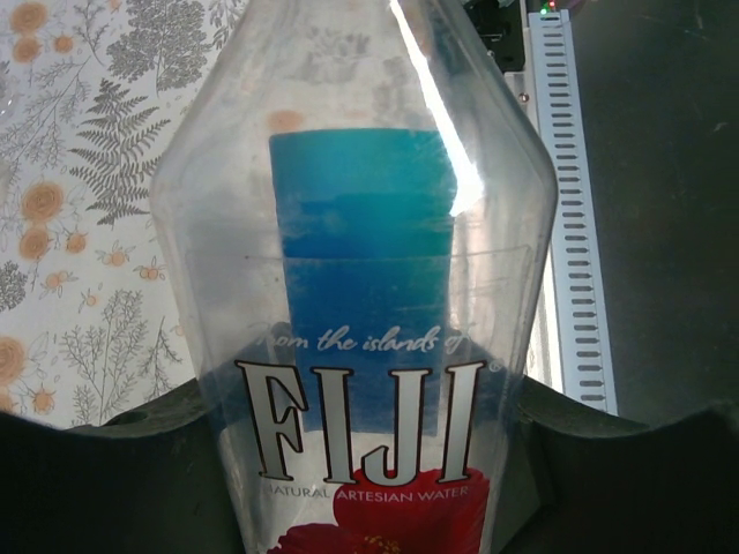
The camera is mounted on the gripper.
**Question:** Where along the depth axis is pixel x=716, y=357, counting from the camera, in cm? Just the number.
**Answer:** 36.1

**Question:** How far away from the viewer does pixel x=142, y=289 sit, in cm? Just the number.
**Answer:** 39.5

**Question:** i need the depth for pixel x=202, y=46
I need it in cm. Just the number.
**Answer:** 45.4

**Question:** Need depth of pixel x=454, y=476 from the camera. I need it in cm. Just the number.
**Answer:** 6.3

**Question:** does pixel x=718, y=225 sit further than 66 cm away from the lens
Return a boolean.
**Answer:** False

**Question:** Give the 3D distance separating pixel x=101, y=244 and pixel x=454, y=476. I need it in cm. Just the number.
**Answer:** 43.0

